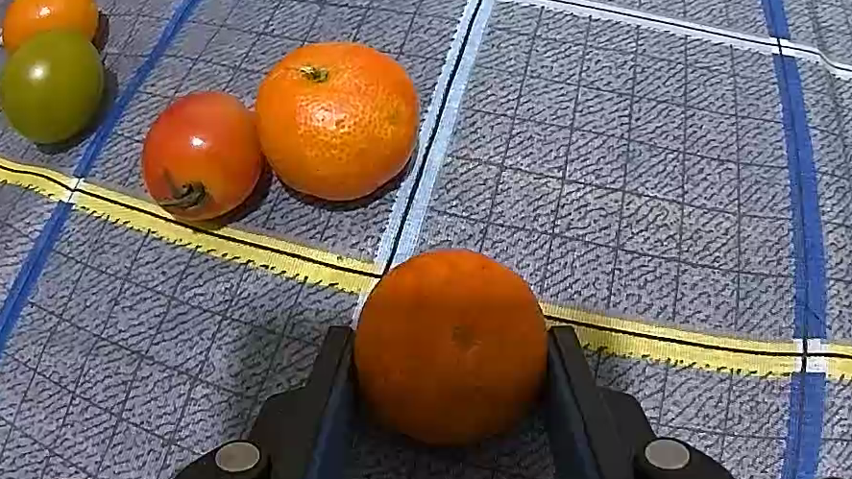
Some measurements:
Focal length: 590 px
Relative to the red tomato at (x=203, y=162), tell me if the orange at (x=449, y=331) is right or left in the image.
right
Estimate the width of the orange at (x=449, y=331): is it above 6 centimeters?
no
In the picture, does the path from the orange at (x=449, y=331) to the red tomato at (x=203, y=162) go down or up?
up
